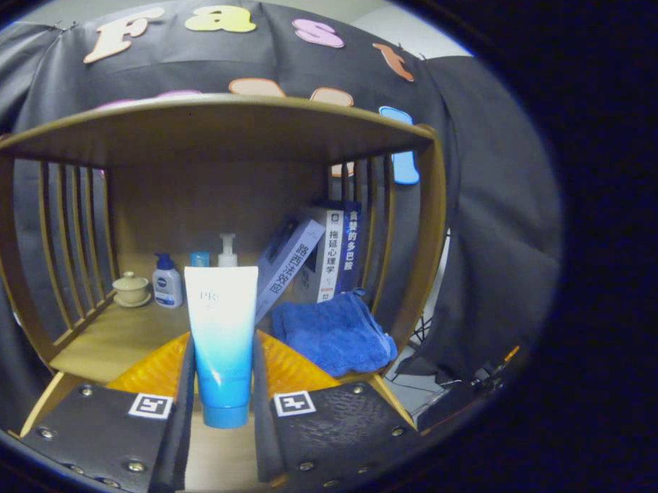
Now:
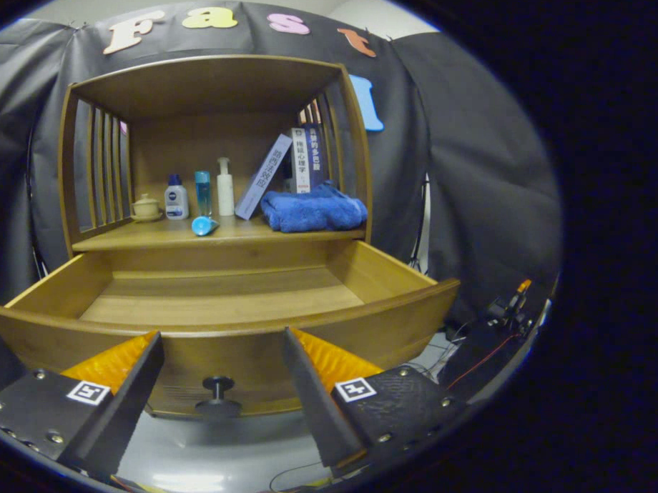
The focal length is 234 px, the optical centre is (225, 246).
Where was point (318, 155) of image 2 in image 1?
[354, 250]
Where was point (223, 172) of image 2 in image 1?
[226, 252]
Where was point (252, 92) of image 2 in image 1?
[279, 146]
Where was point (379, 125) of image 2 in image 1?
[414, 177]
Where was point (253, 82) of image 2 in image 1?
[285, 136]
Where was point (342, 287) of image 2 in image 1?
hidden
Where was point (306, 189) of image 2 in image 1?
[329, 294]
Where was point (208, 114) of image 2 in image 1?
[212, 161]
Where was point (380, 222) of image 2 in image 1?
[394, 290]
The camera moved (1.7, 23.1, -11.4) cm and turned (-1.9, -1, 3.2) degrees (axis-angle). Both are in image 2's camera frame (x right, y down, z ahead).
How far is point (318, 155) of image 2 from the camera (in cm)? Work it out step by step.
In image 1: (354, 250)
Lens distortion: too large to triangulate
Depth by eye ≈ 49.1 cm
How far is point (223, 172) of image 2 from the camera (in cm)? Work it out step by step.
In image 1: (226, 252)
Lens distortion: too large to triangulate
Depth by eye ≈ 62.8 cm
